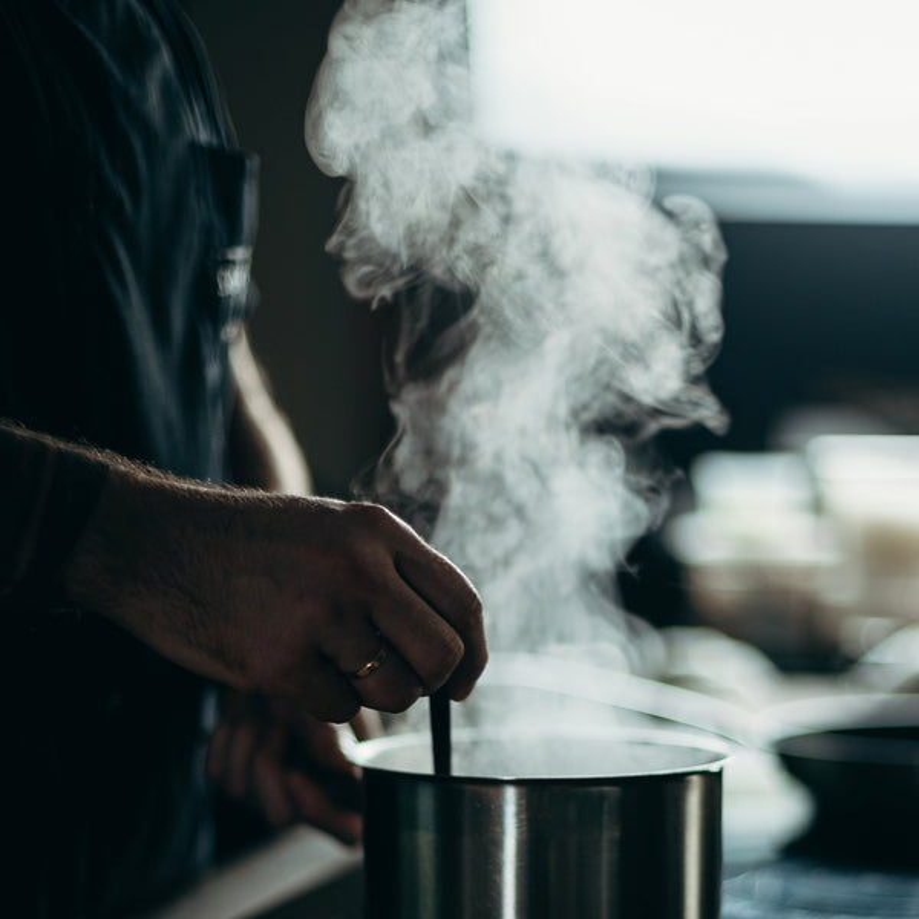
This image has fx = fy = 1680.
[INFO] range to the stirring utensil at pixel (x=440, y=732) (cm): 69.0
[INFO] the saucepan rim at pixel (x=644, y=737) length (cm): 15.7
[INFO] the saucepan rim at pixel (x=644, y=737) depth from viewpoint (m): 0.726
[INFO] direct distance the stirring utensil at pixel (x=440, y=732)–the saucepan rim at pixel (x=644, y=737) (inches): 3.7
